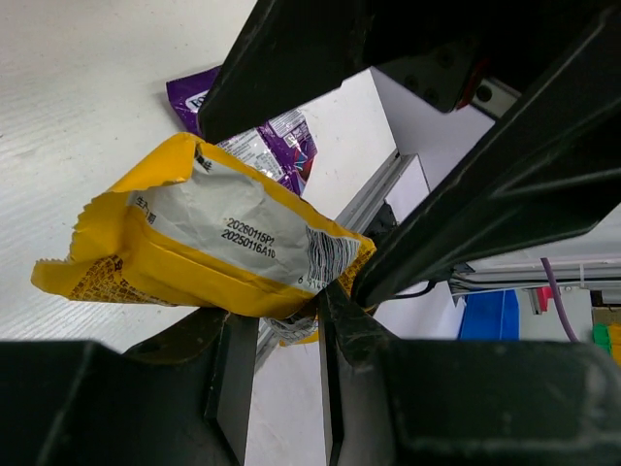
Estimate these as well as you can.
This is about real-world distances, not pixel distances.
Compute the norm of the vector from the spot at (139,258) to the spot at (420,243).
About 6.4 centimetres

Can you tell me whether the spot at (155,258) or the spot at (93,405) is closer to the camera?
The spot at (93,405)

How far apart, point to point, are the spot at (443,182) and the spot at (77,33)?
About 30.2 centimetres

From the camera, how far is the spot at (443,182)?
About 7.8 centimetres

